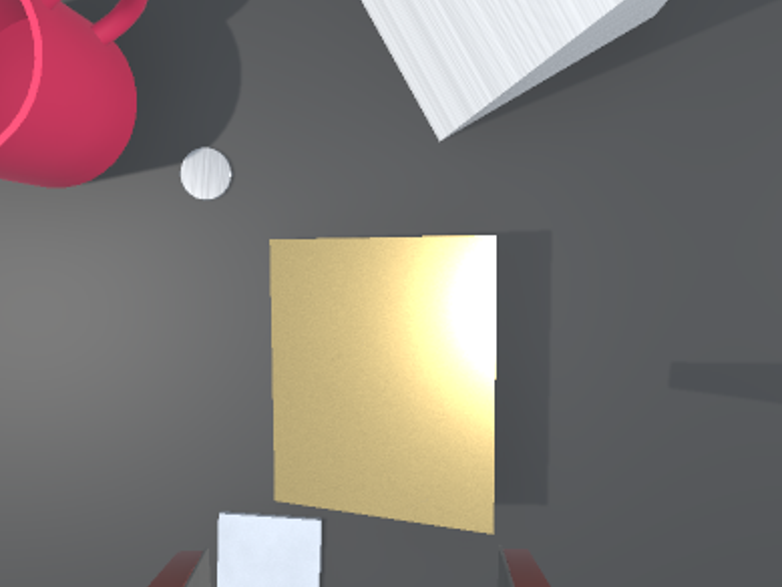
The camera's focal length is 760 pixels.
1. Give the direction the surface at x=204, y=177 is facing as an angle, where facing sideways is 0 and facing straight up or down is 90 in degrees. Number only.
90
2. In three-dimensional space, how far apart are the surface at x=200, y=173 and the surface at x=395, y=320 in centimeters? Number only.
12.0
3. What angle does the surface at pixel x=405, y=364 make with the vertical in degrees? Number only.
69
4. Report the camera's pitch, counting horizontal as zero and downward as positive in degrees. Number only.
85
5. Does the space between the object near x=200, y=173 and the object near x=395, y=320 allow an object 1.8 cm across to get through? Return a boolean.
True
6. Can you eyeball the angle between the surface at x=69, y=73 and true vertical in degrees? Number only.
0
